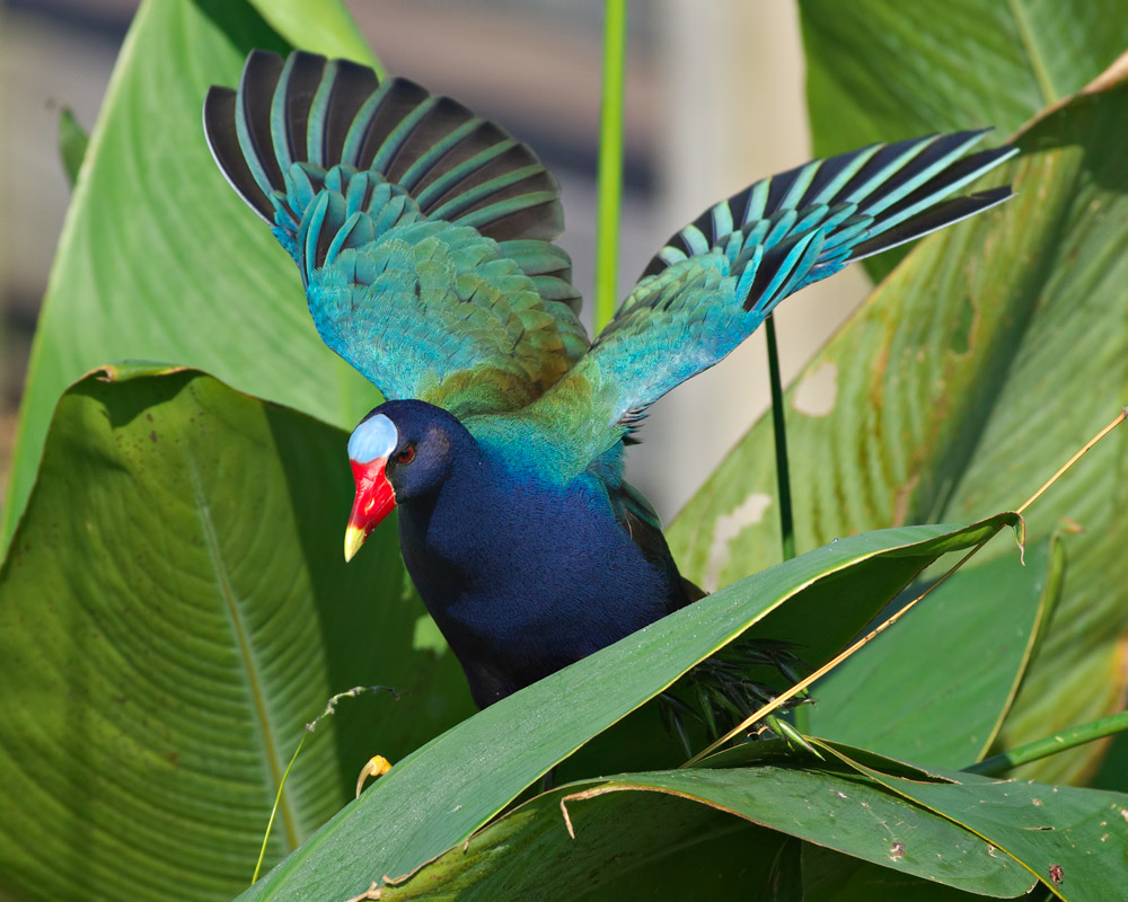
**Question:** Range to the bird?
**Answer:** 72.3 cm

